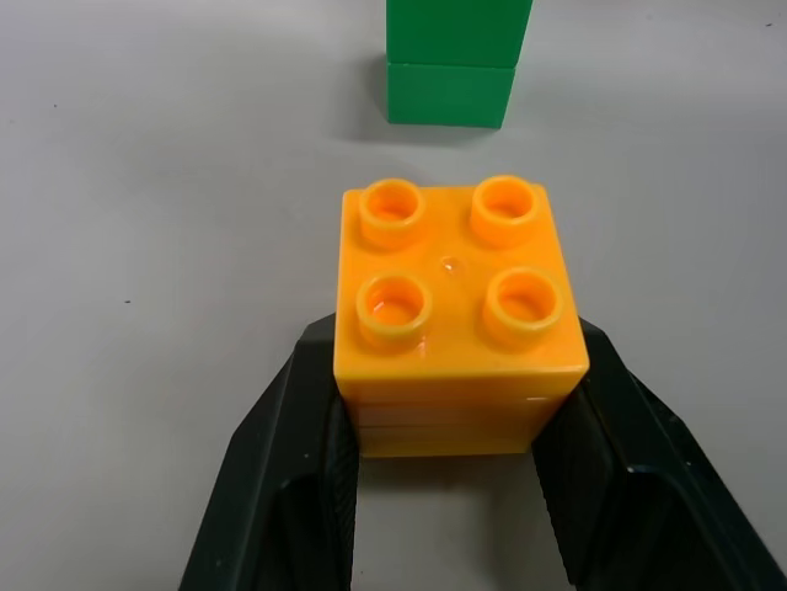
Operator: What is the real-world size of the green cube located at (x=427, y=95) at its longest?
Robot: 3.1 centimeters.
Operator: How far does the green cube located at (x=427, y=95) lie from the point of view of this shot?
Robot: 12.4 centimeters.
